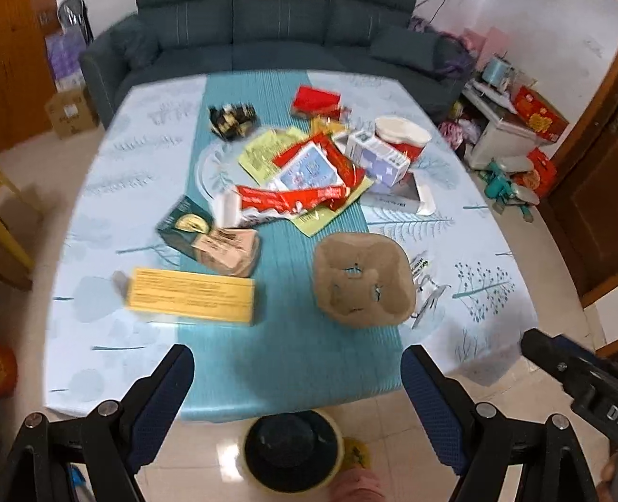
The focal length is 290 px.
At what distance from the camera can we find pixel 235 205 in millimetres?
286

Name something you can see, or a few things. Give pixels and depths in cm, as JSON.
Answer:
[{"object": "clothed table", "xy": [114, 329], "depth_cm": 24.6}, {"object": "dark sofa", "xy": [276, 24], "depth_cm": 133.8}, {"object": "brown pulp cup tray", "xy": [364, 279], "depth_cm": 31.3}, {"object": "yellow box", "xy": [191, 295], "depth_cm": 22.8}, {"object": "red-and-white paper bowl", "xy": [401, 134], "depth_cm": 36.7}]

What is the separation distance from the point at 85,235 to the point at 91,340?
0.146m

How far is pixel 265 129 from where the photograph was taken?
442 millimetres

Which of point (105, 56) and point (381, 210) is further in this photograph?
point (105, 56)

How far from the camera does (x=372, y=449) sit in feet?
2.449

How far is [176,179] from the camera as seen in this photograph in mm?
363

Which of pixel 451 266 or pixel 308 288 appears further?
pixel 451 266

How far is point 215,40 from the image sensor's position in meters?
1.336

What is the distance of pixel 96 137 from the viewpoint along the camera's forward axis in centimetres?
134.4

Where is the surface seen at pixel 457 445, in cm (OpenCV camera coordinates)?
(4.3, 5.4, 6.2)

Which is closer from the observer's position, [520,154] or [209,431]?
[209,431]

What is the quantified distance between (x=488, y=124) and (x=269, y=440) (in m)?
1.807

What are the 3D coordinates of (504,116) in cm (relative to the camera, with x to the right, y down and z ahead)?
(111.0, -77.6, 126.0)

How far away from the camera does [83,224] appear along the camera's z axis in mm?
306

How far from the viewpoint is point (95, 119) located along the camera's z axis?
1.362 meters

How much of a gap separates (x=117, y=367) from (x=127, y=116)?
463mm

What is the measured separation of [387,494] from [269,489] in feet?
1.517
